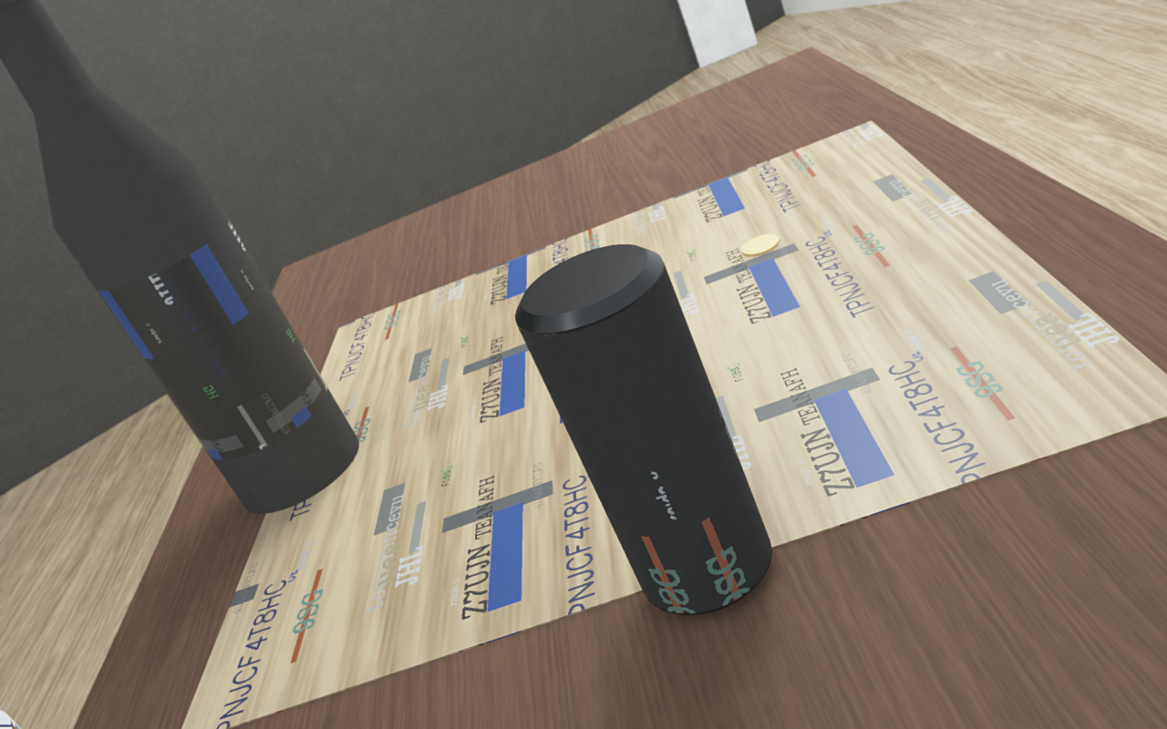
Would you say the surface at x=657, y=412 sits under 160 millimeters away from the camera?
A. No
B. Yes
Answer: A
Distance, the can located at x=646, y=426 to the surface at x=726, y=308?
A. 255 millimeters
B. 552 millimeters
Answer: A
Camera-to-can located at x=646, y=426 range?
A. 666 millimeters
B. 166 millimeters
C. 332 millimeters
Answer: C
